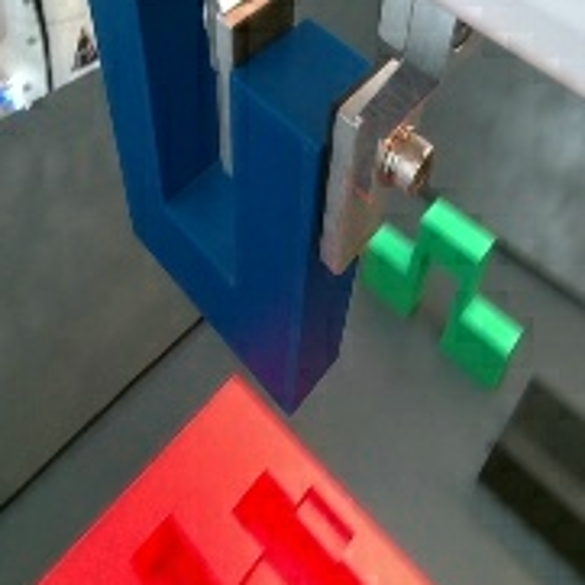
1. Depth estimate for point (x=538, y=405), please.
Approximately 468 millimetres.
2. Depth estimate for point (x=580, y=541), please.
Approximately 399 millimetres.
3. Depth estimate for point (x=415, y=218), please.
Approximately 639 millimetres.
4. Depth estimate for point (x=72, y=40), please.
Approximately 527 millimetres.
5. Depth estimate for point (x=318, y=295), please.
Approximately 156 millimetres.
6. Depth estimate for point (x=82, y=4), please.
Approximately 517 millimetres.
